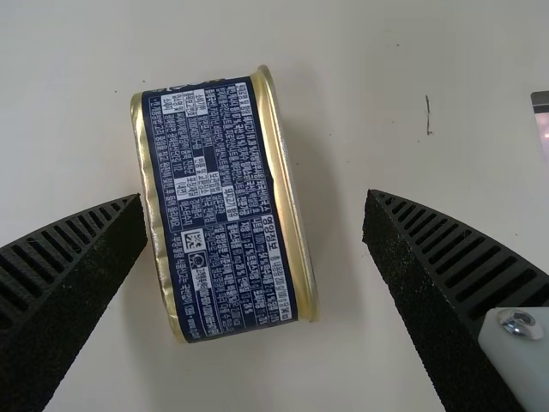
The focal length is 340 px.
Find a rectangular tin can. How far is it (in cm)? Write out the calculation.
Position in the image: (228, 207)
Opposite edges: (195, 85), (247, 330)
Apparent size = √((247 − 195)² + (330 − 85)²) = 250 px
Real size ≈ 8.8 cm
Distance = focal length × real size / apparent size = 340 × 8.8 / 250 = 12.0 cm
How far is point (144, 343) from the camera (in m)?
0.155
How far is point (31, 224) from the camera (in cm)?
15.4
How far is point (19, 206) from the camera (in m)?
0.154
